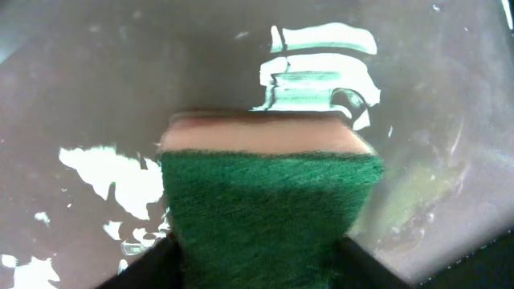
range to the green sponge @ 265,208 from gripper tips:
1 in.
